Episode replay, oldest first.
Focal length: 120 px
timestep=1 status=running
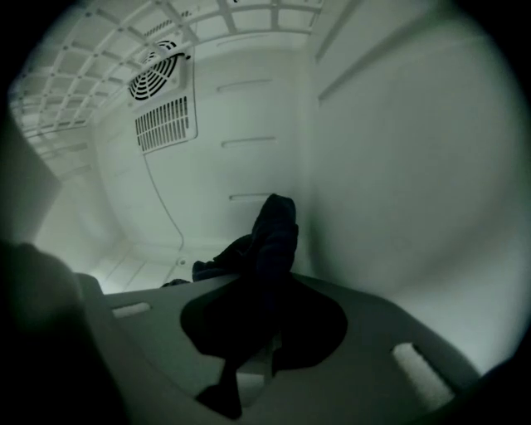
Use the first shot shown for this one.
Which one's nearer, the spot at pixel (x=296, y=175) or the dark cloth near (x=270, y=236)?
the dark cloth near (x=270, y=236)

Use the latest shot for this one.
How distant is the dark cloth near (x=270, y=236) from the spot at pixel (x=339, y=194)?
0.061 m

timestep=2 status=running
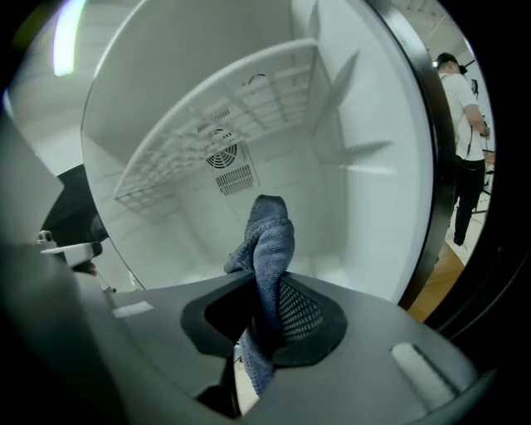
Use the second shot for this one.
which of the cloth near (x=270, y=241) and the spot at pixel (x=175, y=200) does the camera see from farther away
the spot at pixel (x=175, y=200)

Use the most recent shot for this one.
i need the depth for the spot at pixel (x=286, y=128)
0.211 m

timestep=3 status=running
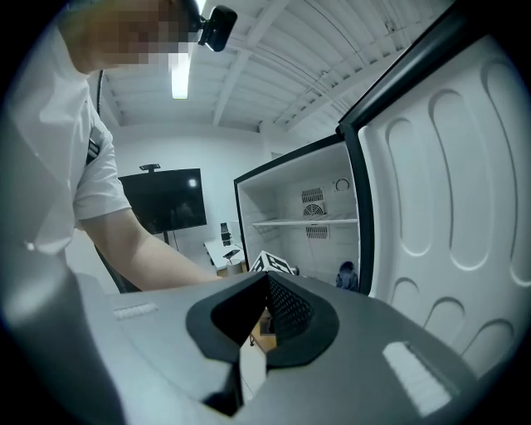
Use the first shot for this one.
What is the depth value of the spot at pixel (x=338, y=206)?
0.080 m

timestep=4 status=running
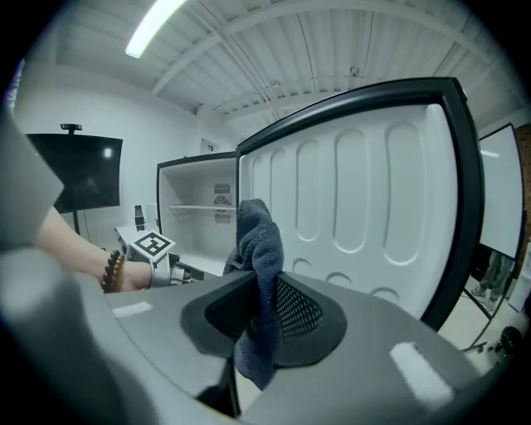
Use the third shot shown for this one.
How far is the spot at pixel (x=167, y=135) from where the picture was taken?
1.503 m

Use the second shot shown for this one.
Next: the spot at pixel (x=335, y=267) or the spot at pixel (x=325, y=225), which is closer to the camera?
the spot at pixel (x=335, y=267)

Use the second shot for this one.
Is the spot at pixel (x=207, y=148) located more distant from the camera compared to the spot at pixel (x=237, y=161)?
no

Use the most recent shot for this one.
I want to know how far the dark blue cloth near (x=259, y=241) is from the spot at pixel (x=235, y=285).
0.040 m

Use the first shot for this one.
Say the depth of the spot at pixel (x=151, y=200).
0.159 m

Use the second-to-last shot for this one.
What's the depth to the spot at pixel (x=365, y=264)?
0.153 m

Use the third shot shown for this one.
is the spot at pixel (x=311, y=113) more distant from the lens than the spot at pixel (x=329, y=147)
yes

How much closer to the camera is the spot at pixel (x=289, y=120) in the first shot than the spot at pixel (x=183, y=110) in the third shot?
1.380 m

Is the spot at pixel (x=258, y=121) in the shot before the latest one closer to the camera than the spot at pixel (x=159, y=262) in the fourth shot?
no

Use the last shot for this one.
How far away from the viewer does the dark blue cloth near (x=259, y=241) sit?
0.103 m

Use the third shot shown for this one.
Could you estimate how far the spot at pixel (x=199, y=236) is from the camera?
1.671 m

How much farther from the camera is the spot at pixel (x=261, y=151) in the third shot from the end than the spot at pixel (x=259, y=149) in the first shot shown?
0.103 m

